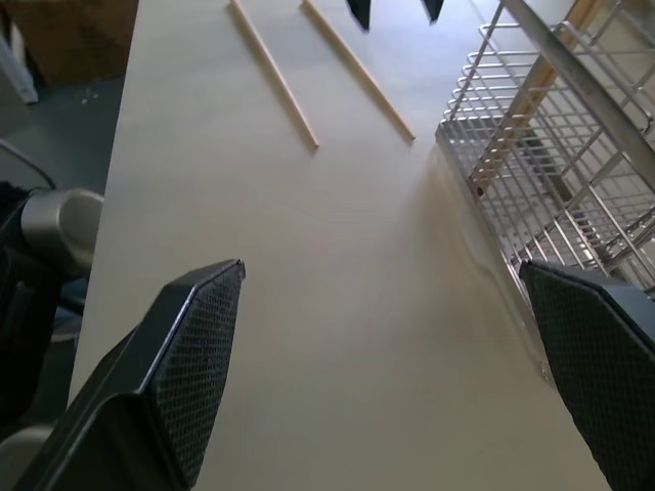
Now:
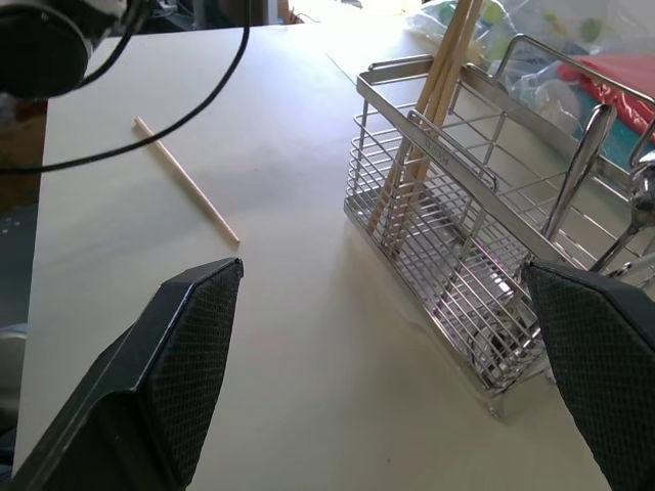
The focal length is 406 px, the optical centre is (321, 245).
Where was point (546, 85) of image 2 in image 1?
out of view
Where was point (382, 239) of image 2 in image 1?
[472, 173]
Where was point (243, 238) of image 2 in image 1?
[322, 145]
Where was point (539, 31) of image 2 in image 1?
out of view
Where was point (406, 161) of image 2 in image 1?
[528, 88]
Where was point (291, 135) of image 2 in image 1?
[391, 43]
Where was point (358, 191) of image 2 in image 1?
[460, 117]
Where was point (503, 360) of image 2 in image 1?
hidden
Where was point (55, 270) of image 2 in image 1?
[137, 139]
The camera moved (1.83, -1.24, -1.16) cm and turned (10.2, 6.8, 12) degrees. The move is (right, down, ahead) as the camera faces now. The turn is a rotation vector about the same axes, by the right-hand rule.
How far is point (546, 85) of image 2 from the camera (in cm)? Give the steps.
Match in image 1: out of view, so can't triangulate
Depth ≈ 45.4 cm
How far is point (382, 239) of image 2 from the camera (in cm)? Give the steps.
Match in image 1: (472, 173)
Lens distortion: small
With the camera's turn undone = (472, 173) rotated by (-10.2, -6.8, -12) degrees = (407, 224)
Parallax in x = 407 - 382 = 25 px
Pixels from centre = 407 - 321 = 86 px
Depth = (focal length × move right - pixels from centre × move ahead) / parallax = (406 × 1.83 - 86 × (-1.16)) / 25 = (742.98 - (-99.76)) / 25 = 842.74 / 25 = 33.7 cm
